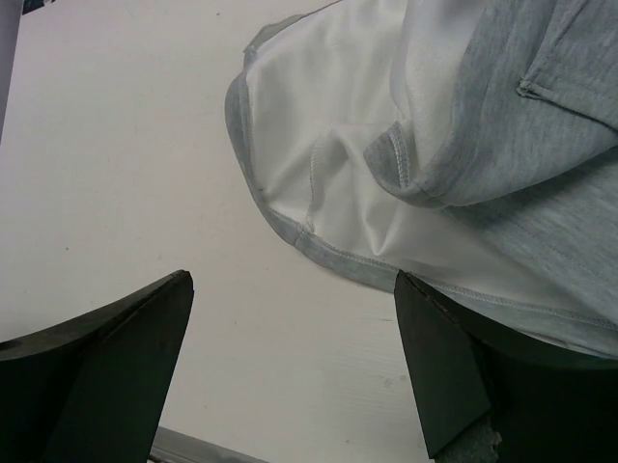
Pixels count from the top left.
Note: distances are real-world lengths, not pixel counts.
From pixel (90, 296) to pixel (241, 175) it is 296 millimeters.
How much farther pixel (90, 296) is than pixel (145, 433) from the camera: 427 millimeters.
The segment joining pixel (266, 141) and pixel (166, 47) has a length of 281 millimeters.
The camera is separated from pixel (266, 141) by 377 millimeters.
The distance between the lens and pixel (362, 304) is 358 millimeters.
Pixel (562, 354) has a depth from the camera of 72 millimeters.
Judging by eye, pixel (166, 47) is 530 millimeters from the camera.
